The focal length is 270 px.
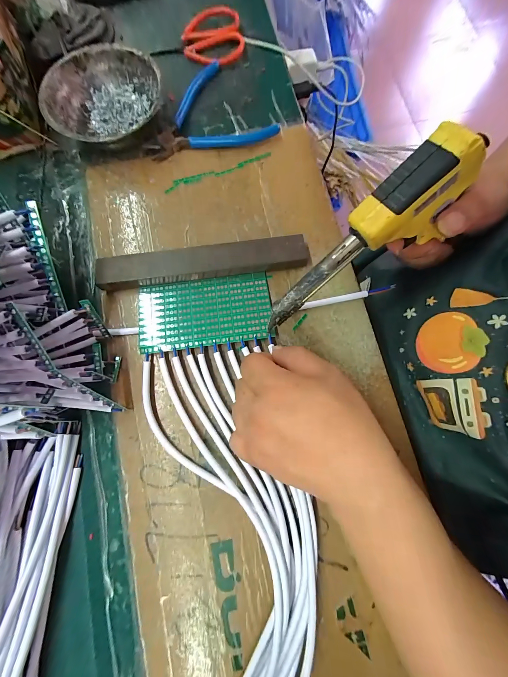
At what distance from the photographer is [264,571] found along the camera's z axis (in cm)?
22.1

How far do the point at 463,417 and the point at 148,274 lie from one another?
0.945 ft

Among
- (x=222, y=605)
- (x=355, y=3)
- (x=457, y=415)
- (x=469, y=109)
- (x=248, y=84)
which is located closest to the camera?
(x=457, y=415)

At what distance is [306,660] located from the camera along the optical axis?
0.19 metres

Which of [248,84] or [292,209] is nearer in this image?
[292,209]

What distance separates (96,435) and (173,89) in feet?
1.33

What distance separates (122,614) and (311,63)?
71.3 cm

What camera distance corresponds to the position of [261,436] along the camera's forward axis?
17.2 cm

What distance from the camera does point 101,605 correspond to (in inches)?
8.86

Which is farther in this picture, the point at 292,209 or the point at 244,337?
the point at 292,209

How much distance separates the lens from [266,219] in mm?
291

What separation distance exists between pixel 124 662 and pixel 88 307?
0.946ft

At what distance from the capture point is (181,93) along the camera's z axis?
331 millimetres

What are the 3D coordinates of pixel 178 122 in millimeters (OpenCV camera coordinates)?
(-86, -248, 307)

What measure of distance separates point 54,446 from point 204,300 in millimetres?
191

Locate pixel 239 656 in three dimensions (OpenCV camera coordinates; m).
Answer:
(-0.011, 0.255, 0.214)

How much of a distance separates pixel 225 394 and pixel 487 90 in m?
2.84

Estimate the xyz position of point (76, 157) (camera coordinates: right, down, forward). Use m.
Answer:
(-0.207, -0.212, 0.313)

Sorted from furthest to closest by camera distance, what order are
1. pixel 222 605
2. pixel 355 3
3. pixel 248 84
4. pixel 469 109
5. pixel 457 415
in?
1. pixel 469 109
2. pixel 355 3
3. pixel 248 84
4. pixel 222 605
5. pixel 457 415

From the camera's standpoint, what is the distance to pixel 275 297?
276 mm

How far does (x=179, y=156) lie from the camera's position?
0.31 meters

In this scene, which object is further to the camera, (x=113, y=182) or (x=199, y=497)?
(x=113, y=182)

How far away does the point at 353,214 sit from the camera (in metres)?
0.19
